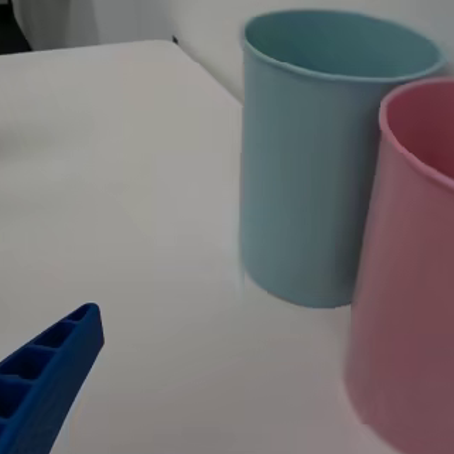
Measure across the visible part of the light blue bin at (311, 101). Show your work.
Real size ~ 26.0 cm
Edge pixels: (252, 278), (357, 12)
Apparent size = sqrt((357 - 252)**2 + (278 - 12)**2) = 286 px
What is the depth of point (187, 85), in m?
0.859
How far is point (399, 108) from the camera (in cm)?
37.0
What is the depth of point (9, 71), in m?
0.841
